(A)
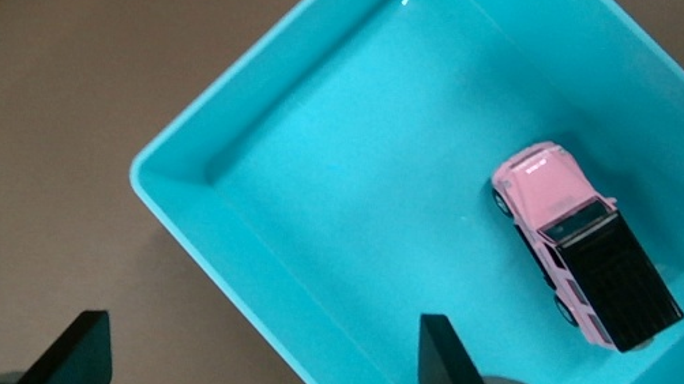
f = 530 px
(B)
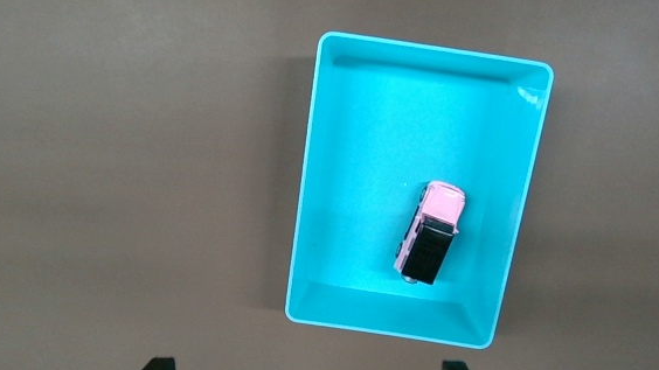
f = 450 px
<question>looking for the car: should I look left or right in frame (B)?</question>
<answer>Right.</answer>
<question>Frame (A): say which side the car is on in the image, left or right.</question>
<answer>Right.</answer>
